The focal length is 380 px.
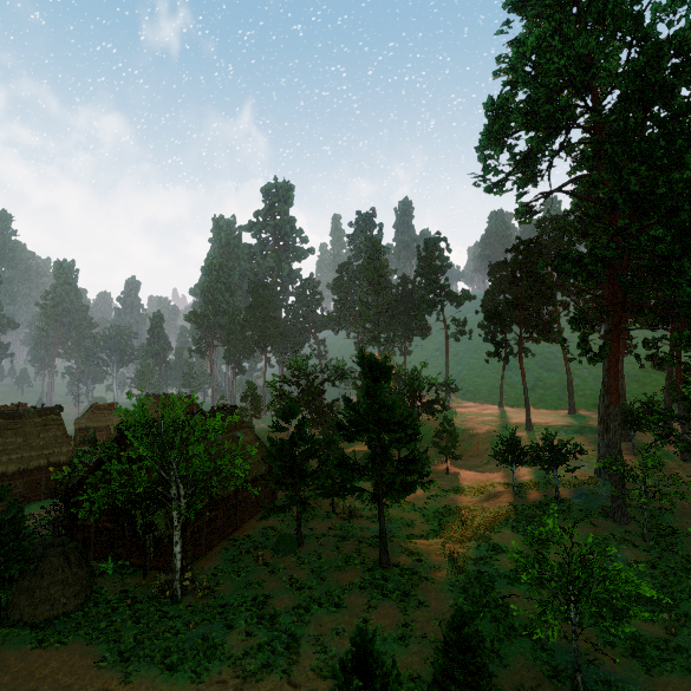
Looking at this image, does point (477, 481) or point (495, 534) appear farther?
point (477, 481)

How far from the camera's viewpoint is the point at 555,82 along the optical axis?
31875mm

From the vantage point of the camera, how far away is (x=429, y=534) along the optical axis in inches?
1001

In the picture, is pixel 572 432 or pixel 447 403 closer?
pixel 572 432

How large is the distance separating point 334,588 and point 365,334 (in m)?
61.6

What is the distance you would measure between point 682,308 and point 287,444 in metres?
24.6

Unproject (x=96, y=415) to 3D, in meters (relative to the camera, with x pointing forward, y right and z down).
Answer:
(60.01, -40.01, 11.21)

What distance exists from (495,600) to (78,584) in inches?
776

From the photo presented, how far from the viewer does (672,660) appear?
532 inches

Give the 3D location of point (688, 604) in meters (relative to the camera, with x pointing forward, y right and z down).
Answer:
(17.26, 15.34, 11.60)

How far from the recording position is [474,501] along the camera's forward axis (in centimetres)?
3191

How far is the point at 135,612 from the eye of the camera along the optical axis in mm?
17448

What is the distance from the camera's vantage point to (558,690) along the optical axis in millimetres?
12611

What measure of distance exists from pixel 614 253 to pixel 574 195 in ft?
24.9

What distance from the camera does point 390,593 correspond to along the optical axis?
18.0 meters

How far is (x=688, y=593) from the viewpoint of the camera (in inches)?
714

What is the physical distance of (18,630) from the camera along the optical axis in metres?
16.4

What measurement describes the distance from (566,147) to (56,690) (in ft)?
159

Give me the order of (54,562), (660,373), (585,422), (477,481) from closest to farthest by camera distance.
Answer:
(54,562)
(477,481)
(585,422)
(660,373)

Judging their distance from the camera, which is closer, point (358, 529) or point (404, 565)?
point (404, 565)

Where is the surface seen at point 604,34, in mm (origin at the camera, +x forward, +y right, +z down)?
(27500, 18650, -22399)

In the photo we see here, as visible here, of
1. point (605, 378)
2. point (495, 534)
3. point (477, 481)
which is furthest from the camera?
point (477, 481)

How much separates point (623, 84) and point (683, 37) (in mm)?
4323
